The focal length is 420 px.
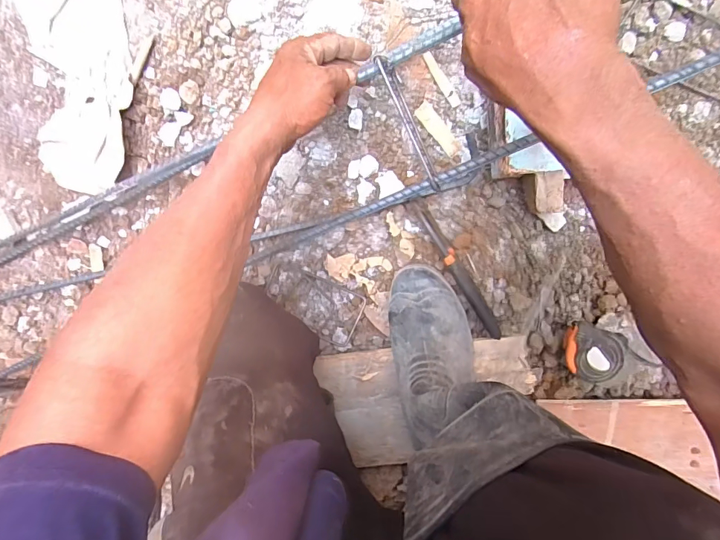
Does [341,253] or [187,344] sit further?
[341,253]

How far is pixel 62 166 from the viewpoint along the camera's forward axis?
57.2 cm

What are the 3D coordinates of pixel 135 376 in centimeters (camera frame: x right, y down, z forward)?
(-12.6, 6.0, 23.4)

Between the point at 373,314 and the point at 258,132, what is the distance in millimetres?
332

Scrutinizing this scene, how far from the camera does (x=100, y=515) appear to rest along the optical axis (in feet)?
0.602

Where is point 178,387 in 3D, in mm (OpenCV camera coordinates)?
(-110, 71, 251)

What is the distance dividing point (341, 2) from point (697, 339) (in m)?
0.513

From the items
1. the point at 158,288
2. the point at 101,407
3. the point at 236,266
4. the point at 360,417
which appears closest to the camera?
the point at 101,407

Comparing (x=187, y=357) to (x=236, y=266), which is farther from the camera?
(x=236, y=266)

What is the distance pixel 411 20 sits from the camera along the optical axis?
514 mm

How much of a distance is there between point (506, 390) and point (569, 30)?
0.266 m

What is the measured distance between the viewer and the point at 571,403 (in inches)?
22.07

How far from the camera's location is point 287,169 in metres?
0.556

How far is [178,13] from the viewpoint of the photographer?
0.546m

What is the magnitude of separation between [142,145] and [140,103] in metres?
0.055

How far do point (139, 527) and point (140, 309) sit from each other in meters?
0.111

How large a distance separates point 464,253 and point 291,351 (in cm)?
25.8

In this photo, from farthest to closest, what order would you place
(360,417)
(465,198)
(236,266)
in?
(360,417)
(465,198)
(236,266)

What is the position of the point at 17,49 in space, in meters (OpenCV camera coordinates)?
(-0.465, -0.300, 0.564)

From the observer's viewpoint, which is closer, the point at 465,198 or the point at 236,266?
the point at 236,266

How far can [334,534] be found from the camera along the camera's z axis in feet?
0.791

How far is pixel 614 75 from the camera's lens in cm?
23.7

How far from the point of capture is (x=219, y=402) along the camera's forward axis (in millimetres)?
424
